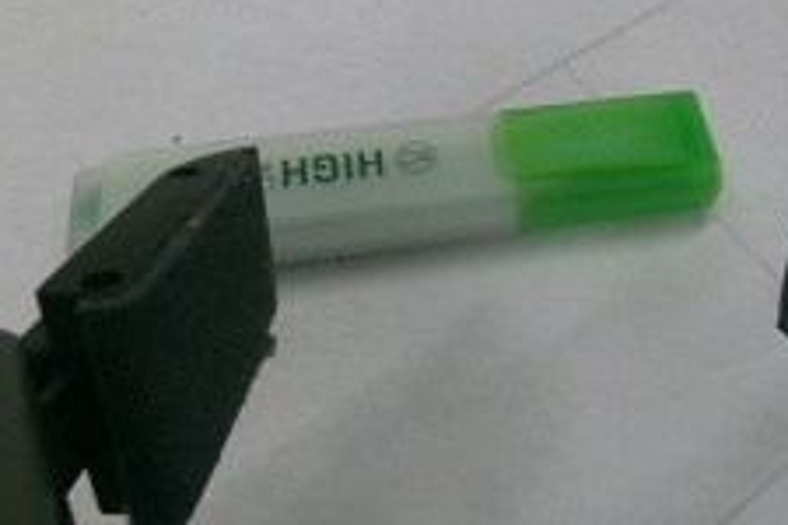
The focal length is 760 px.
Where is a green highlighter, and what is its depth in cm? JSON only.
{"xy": [390, 187], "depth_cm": 14.0}
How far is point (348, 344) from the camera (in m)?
0.139
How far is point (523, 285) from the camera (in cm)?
14.5
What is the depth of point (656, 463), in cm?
12.9
